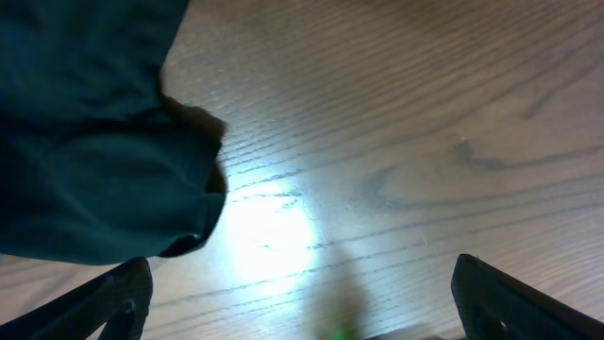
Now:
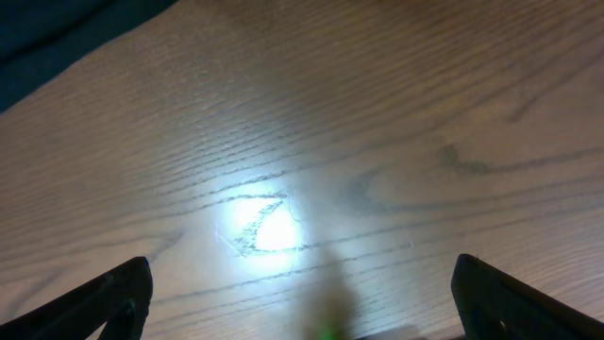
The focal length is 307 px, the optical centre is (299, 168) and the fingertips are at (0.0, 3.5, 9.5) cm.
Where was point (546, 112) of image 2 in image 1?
[561, 108]
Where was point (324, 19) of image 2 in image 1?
[340, 17]
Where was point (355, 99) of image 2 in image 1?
[370, 96]
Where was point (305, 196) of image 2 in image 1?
[319, 195]
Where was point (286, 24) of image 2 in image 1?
[303, 22]
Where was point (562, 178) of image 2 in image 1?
[578, 173]
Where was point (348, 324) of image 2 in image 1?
[361, 323]
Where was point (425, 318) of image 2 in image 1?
[438, 316]
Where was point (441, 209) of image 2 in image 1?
[455, 206]
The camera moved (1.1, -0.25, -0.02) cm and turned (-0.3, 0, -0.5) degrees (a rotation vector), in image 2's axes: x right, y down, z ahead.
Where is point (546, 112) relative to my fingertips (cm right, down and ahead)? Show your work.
Match in image 1: (561, 108)
Lens distortion: small
Corrected for the turn = (561, 108) rotated by (0.3, 0, 0.5) degrees = (562, 109)
Parallax in x = 562 - 546 = 16 px
Pixels from centre = 562 - 299 = 263 px
Depth = (focal length * move right - pixels from centre * move ahead) / parallax = (307 * 1.1 - 263 * (-0.02)) / 16 = (337.7 - (-5.26)) / 16 = 342.96 / 16 = 21.4 cm
Right of the camera ≈ 17.5 cm
Down from the camera ≈ -3.9 cm
From the fingertips = (right, down, depth) - fingertips = (17.5, -3.9, 21.4) - (0.0, 3.5, 9.5) = (17.5, -7.4, 11.9) cm
Would the fingertips close on that exact spot? no
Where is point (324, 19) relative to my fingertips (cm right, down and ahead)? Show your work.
Match in image 1: (340, 17)
Lens distortion: small
Corrected for the turn = (340, 17) rotated by (0.3, 0, 0.5) degrees = (341, 15)
Parallax in x = 341 - 324 = 17 px
Pixels from centre = 341 - 299 = 42 px
Depth = (focal length * move right - pixels from centre * move ahead) / parallax = (307 * 1.1 - 42 * (-0.02)) / 17 = (337.7 - (-0.84)) / 17 = 338.54 / 17 = 19.9 cm
Right of the camera = (x - centre x) * depth / focal length = (324 - 299) * 19.9 / 307 = 1.6 cm
Down from the camera = (y - centre y) * depth / focal length = (19 - 168) * 19.9 / 307 = -9.7 cm
From the fingertips = (right, down, depth) - fingertips = (1.6, -9.7, 19.9) - (0.0, 3.5, 9.5) = (1.6, -13.2, 10.4) cm
Would the fingertips close on that exact spot? no
